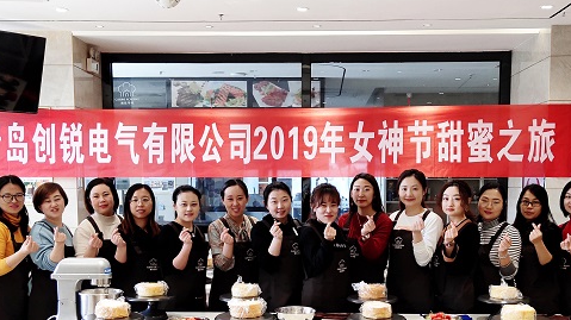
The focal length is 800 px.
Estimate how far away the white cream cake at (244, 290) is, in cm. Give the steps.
Endpoints: (231, 290), (261, 290)
True span ≈ 17.8 cm
Span in the image = 261 − 231 = 30 px
Depth = focal length × true span / span in the image = 800 × 17.8 / 30 = 474.7 cm
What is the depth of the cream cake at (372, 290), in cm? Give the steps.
Endpoints: (356, 290), (386, 288)
True span ≈ 18.1 cm
Span in the image = √((386 − 356)² + (290 − 288)²) = 30 px
Depth = focal length × true span / span in the image = 800 × 18.1 / 30 = 482.7 cm
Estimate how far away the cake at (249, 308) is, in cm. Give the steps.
Endpoints: (228, 308), (266, 308)
True span ≈ 18.9 cm
Span in the image = 266 − 228 = 38 px
Depth = focal length × true span / span in the image = 800 × 18.9 / 38 = 397.9 cm
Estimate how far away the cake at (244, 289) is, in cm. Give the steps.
Endpoints: (231, 290), (261, 290)
True span ≈ 17.8 cm
Span in the image = 261 − 231 = 30 px
Depth = focal length × true span / span in the image = 800 × 17.8 / 30 = 474.7 cm
